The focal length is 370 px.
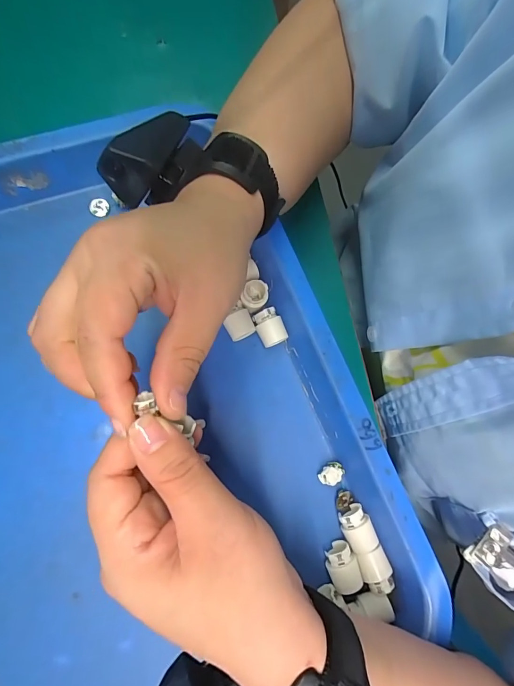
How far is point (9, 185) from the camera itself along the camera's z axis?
0.918ft

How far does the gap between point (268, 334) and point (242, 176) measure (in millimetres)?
117

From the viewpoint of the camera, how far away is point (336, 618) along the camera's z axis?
0.173 meters

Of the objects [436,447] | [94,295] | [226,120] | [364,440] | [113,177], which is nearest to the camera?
[94,295]

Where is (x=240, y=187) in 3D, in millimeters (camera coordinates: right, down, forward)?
(-9, -84, 198)

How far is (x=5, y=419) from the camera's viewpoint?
26.2cm

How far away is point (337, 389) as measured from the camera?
0.253m

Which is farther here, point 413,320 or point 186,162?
point 413,320

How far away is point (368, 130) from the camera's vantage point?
273mm

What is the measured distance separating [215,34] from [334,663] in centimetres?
69.4

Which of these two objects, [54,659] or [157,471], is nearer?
[157,471]

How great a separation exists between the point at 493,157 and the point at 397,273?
76 mm

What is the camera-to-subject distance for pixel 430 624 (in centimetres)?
22.6

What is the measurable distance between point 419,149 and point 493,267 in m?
0.080

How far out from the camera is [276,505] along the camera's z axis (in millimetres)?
268

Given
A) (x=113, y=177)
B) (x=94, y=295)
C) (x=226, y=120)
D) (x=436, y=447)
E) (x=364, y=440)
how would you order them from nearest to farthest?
(x=94, y=295) < (x=113, y=177) < (x=436, y=447) < (x=364, y=440) < (x=226, y=120)

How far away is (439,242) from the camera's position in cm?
20.8

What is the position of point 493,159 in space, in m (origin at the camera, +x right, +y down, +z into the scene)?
(0.117, -0.091, 0.180)

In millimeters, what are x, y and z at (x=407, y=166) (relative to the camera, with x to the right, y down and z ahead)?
(91, -107, 221)

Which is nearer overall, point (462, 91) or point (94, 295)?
point (94, 295)

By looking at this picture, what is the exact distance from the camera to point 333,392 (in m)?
0.255

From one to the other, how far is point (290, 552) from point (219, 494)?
147 mm
